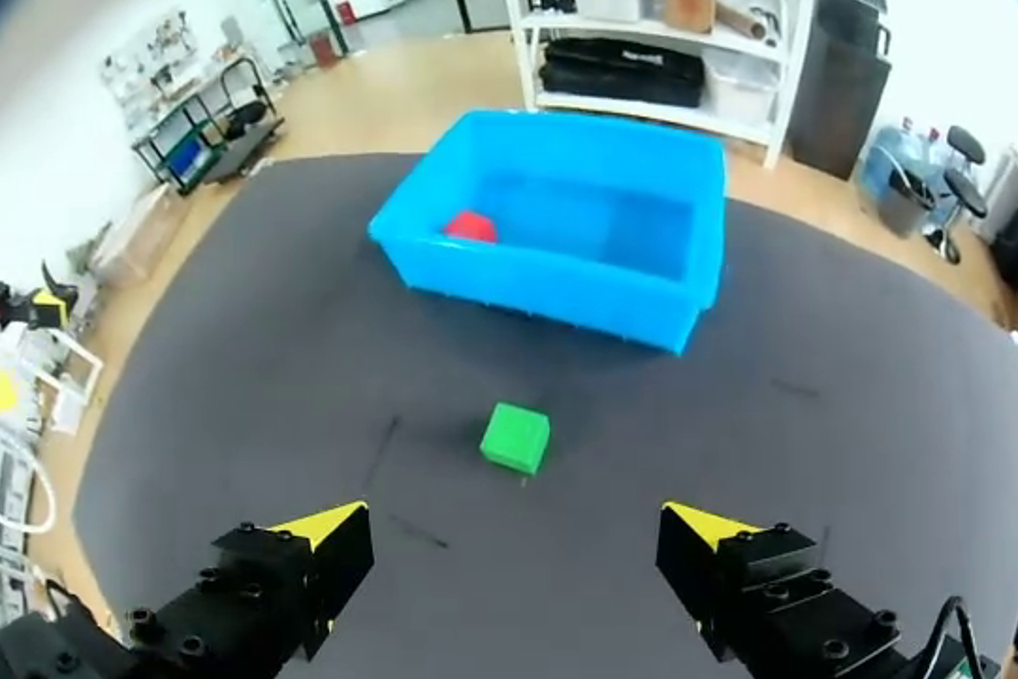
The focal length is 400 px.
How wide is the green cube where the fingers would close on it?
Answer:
about 1.3 inches
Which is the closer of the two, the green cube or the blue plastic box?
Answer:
the green cube
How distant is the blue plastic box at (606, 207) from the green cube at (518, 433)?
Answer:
about 8.5 inches
